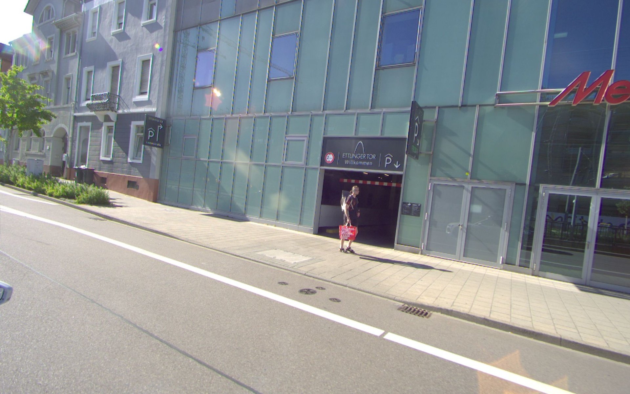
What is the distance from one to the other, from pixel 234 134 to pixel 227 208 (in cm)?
331

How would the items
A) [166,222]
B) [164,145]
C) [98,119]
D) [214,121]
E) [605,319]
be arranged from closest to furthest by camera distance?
[605,319], [166,222], [214,121], [164,145], [98,119]

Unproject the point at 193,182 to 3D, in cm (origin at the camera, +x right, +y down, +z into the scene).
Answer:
(-623, -113, 1641)

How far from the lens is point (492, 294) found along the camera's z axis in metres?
6.64

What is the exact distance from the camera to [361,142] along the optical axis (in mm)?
11697

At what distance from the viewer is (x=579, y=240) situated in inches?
918

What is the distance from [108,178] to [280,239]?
15393 mm

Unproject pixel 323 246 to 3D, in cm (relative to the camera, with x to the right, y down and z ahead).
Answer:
(23, 124, 1029)

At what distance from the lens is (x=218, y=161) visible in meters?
15.5

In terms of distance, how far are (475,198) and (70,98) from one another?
2798 cm

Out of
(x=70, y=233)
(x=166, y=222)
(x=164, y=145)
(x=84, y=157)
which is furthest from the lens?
(x=84, y=157)

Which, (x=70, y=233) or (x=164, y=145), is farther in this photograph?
(x=164, y=145)

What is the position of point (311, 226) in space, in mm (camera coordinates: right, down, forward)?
(-205, 777, 12701)

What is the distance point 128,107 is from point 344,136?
1478 centimetres

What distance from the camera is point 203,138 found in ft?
53.0

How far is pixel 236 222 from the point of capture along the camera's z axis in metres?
13.6

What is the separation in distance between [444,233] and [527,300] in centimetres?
385

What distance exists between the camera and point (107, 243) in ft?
24.3

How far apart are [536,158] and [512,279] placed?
3348 mm

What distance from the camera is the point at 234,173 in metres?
15.0

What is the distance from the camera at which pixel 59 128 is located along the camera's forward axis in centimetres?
2434

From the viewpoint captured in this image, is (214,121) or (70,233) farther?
(214,121)

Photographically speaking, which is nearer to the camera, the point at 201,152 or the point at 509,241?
the point at 509,241
